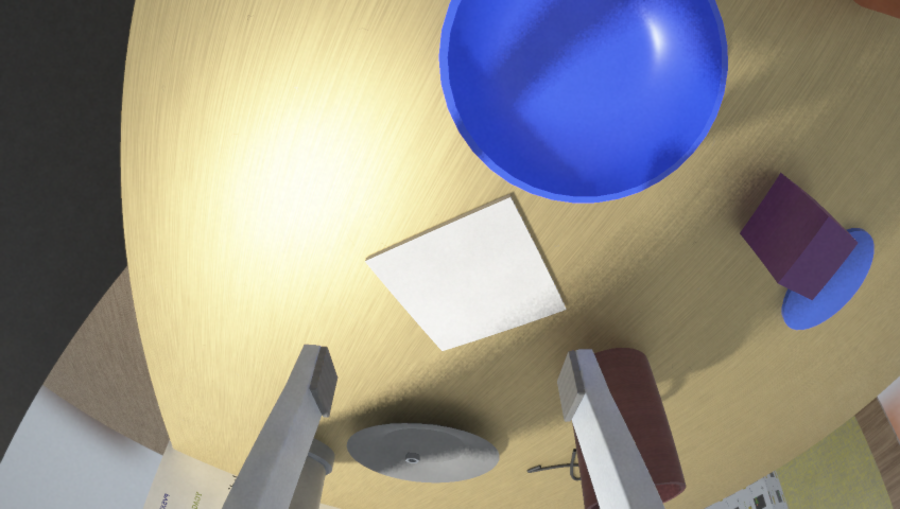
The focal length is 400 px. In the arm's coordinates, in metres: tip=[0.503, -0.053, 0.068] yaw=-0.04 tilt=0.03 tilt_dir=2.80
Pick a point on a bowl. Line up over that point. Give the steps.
Bowl: at (583, 89)
Going straight down, the gripper lands at: (455, 212)
Gap right in the image ~ 0.052 m
Gap up in the image ~ 0.067 m
Image right, in the arm's axes = (cos(yaw), sin(yaw)) = (cos(-0.04), sin(-0.04)) = (0.999, -0.040)
Image up, in the arm's axes = (-sin(yaw), cos(yaw)) = (0.040, 0.999)
Move = gap right * image right + gap up * image up = 0.052 * (0.999, -0.040) + 0.067 * (0.040, 0.999) = (0.055, 0.065) m
Goal = tip + move = (0.503, -0.053) + (0.055, 0.065) = (0.558, 0.012) m
Length of the move = sqrt(0.055**2 + 0.065**2) = 0.085 m
Lined up to begin with (within 0.02 m)? 0.085 >= 0.02, so no
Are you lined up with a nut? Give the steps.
Nut: at (412, 457)
Going straight down, the gripper lands at: (455, 212)
Gap right in the image ~ -0.036 m
Gap up in the image ~ -0.276 m
Image right, in the arm's axes = (cos(yaw), sin(yaw)) = (cos(-0.04), sin(-0.04)) = (0.999, -0.040)
Image up, in the arm's axes = (-sin(yaw), cos(yaw)) = (0.040, 0.999)
Move = gap right * image right + gap up * image up = -0.036 * (0.999, -0.040) + (-0.276) * (0.040, 0.999) = (-0.047, -0.274) m
Goal = tip + move = (0.503, -0.053) + (-0.047, -0.274) = (0.456, -0.327) m
Length of the move = sqrt((-0.047)**2 + (-0.274)**2) = 0.278 m
Lined up (within 0.02 m)? 0.278 >= 0.02, so no
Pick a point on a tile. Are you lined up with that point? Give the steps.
Tile: at (470, 276)
Going straight down, the gripper lands at: (455, 212)
Gap right in the image ~ 0.009 m
Gap up in the image ~ -0.039 m
Image right, in the arm's axes = (cos(yaw), sin(yaw)) = (cos(-0.04), sin(-0.04)) = (0.999, -0.040)
Image up, in the arm's axes = (-sin(yaw), cos(yaw)) = (0.040, 0.999)
Move = gap right * image right + gap up * image up = 0.009 * (0.999, -0.040) + (-0.039) * (0.040, 0.999) = (0.007, -0.039) m
Goal = tip + move = (0.503, -0.053) + (0.007, -0.039) = (0.510, -0.092) m
Length of the move = sqrt(0.007**2 + (-0.039)**2) = 0.040 m
Lined up (within 0.02 m)? 0.040 >= 0.02, so no
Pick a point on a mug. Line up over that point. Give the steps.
Mug: at (640, 420)
Going straight down, the gripper lands at: (455, 212)
Gap right in the image ~ 0.118 m
Gap up in the image ~ -0.105 m
Image right, in the arm's axes = (cos(yaw), sin(yaw)) = (cos(-0.04), sin(-0.04)) = (0.999, -0.040)
Image up, in the arm's axes = (-sin(yaw), cos(yaw)) = (0.040, 0.999)
Move = gap right * image right + gap up * image up = 0.118 * (0.999, -0.040) + (-0.105) * (0.040, 0.999) = (0.114, -0.110) m
Goal = tip + move = (0.503, -0.053) + (0.114, -0.110) = (0.617, -0.163) m
Length of the move = sqrt(0.114**2 + (-0.110)**2) = 0.158 m
Lined up to begin with (within 0.02 m)? 0.158 >= 0.02, so no
